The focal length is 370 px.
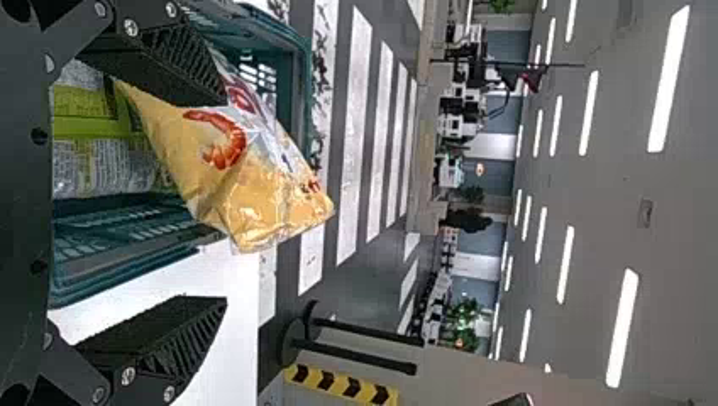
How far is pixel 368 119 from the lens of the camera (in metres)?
3.78

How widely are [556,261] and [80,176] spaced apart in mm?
7323

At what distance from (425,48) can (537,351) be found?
5.86 m

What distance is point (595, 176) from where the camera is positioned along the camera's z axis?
499.9 cm

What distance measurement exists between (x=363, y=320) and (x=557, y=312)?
11.301 ft

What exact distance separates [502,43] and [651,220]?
1146.8cm

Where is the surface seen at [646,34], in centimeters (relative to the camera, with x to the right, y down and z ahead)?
(312.0, -181.8, 395.6)

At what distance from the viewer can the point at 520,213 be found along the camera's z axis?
11393 mm

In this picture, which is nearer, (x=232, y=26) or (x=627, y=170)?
(x=232, y=26)

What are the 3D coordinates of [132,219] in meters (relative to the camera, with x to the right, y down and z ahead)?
(-0.209, 0.016, 0.338)

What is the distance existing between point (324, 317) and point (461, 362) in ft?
3.86

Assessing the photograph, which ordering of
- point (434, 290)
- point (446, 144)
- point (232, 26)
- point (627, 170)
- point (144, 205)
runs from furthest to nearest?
1. point (434, 290)
2. point (446, 144)
3. point (627, 170)
4. point (144, 205)
5. point (232, 26)

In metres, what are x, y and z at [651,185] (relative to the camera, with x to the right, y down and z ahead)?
(2.745, -0.152, 3.420)

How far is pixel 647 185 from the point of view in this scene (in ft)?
11.38

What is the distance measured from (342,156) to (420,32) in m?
3.90

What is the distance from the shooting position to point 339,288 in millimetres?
3511

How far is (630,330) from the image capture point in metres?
3.44

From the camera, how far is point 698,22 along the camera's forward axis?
299.9cm

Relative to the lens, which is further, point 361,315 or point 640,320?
point 361,315

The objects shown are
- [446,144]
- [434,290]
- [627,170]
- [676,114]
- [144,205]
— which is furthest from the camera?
[434,290]

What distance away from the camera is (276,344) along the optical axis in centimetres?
242.4

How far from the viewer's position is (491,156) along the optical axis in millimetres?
13806
